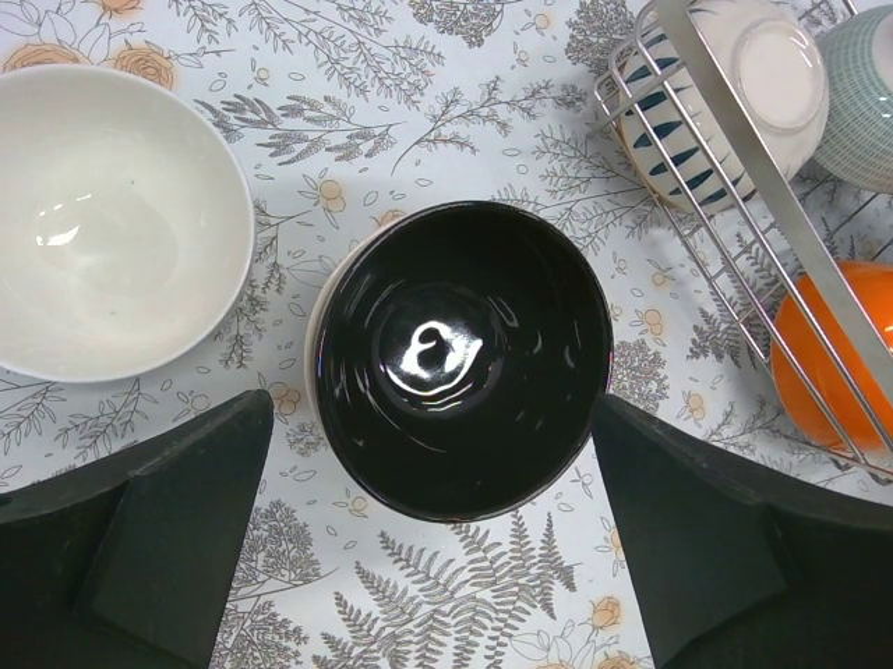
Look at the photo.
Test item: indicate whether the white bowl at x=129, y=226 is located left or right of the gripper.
The white bowl at x=129, y=226? left.
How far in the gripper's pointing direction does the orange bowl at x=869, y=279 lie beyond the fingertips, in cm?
Close to 13.9 cm.
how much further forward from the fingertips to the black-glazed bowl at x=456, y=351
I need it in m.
Roughly 0.065 m.
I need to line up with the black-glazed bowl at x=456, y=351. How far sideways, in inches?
It's 0.4 in right.
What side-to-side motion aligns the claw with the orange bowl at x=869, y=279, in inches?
9.6 in right to line up with the orange bowl at x=869, y=279.
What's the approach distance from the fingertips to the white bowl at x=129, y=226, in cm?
Estimated 11.4 cm.
